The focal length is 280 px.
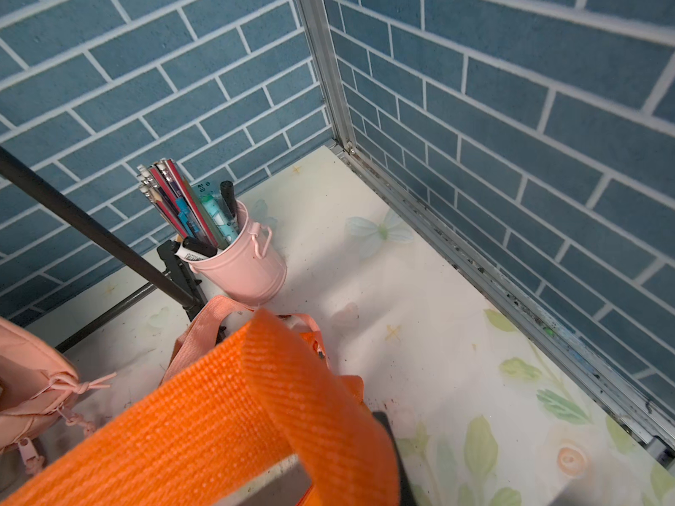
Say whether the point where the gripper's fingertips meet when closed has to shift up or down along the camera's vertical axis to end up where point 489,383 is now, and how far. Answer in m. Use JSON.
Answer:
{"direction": "down", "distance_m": 0.081}

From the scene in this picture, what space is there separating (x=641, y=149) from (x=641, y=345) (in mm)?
194

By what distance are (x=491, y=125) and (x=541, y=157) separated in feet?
0.21

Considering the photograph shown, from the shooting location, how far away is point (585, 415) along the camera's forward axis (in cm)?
25.7

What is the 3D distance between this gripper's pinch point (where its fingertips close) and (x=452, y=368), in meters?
0.26

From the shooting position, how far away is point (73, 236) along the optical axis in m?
0.52

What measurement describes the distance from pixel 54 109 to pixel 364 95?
44.6cm

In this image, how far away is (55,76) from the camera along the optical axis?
40.5 cm

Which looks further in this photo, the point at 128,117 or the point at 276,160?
the point at 276,160

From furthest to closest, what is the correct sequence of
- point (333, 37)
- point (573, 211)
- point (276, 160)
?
1. point (276, 160)
2. point (333, 37)
3. point (573, 211)

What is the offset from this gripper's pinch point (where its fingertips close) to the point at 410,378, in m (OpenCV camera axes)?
(0.076, 0.083, 0.228)

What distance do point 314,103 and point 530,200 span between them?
448 mm

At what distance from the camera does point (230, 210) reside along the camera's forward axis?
38.3 cm

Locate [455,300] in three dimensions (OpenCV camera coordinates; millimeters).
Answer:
(155, 58, 356)

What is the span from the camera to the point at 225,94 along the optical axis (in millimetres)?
503

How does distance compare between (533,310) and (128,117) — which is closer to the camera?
(533,310)

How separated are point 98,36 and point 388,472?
0.55 metres

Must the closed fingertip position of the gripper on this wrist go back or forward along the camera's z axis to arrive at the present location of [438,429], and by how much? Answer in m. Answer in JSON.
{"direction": "forward", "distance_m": 0.194}

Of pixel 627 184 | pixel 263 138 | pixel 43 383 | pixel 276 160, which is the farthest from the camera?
pixel 276 160

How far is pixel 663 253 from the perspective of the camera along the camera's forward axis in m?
0.20

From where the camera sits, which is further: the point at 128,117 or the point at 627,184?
the point at 128,117

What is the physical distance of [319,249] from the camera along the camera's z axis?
0.46m

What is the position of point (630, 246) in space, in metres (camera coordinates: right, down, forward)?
(0.251, -0.006, 0.220)

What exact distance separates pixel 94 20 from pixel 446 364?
22.92 inches

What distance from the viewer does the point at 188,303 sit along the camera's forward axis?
420 mm

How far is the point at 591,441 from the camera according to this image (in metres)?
0.24

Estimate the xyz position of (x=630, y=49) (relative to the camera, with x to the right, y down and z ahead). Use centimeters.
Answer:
(18.4, -11.9, 16.4)
